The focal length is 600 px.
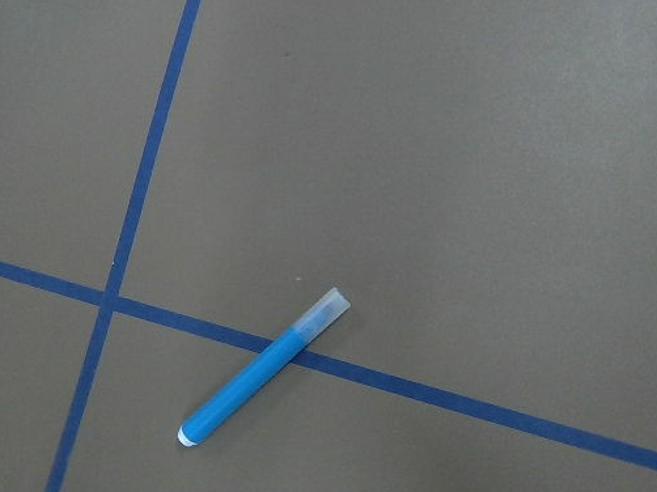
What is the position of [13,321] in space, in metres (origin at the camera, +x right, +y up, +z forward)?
(-0.211, -0.051, 0.406)

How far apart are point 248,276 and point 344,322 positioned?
0.224 ft

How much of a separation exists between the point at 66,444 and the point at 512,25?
0.39 metres

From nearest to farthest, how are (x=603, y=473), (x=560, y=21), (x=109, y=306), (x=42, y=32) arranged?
(x=603, y=473), (x=560, y=21), (x=109, y=306), (x=42, y=32)

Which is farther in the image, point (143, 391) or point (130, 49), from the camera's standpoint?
point (130, 49)

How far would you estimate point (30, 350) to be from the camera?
0.40 meters

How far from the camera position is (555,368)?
13.79 inches

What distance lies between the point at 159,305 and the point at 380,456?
168 mm

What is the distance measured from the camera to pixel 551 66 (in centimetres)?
37.0

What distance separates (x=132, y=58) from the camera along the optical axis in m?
0.41

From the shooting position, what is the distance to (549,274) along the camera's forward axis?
35.7cm

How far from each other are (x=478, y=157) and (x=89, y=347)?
0.28 m

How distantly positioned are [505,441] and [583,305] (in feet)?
0.30

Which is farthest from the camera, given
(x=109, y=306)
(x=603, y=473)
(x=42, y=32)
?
(x=42, y=32)

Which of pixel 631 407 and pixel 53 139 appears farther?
pixel 53 139

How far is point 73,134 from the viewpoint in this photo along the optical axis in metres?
0.41

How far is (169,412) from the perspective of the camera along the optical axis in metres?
0.38

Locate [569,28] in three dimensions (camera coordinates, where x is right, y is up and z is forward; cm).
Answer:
(14.9, 13.4, 37.1)

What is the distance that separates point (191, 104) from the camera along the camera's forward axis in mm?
404

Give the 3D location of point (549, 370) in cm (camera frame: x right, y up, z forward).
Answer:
(12.8, -7.3, 35.1)

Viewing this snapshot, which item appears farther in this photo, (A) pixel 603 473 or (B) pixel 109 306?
(B) pixel 109 306

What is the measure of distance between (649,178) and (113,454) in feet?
1.22

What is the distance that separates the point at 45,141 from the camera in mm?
417
